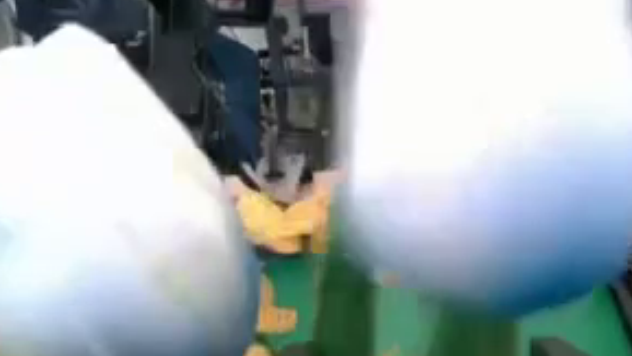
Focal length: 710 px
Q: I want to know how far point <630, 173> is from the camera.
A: 72 mm.
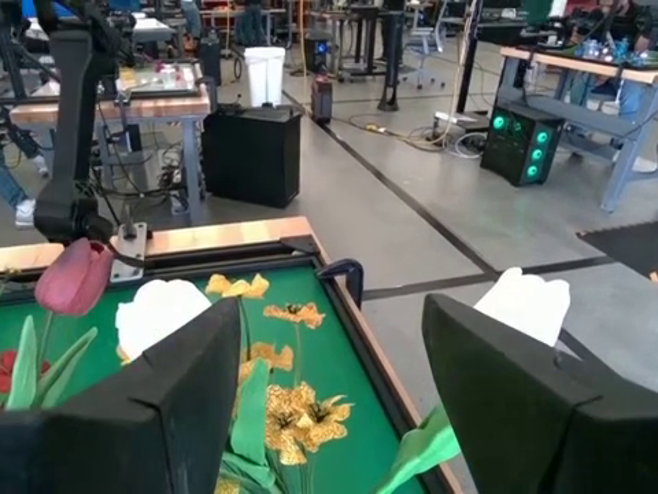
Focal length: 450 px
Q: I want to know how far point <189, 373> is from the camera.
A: 66 mm.
